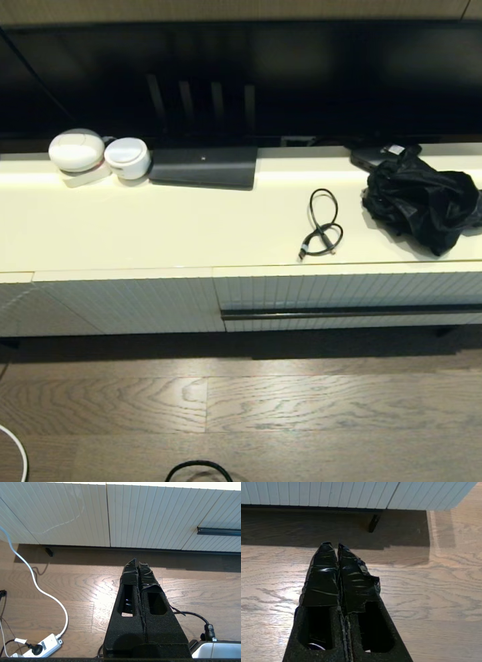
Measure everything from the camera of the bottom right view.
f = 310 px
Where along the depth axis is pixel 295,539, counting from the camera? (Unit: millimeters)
Approx. 744 millimeters

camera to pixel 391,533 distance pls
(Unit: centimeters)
Approx. 80.1 centimeters

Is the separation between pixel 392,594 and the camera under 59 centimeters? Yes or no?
No

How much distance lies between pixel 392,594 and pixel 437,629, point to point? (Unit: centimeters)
Approx. 12.5 centimeters

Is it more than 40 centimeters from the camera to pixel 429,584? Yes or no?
Yes

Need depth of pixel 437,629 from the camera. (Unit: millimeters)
Approx. 728 millimeters

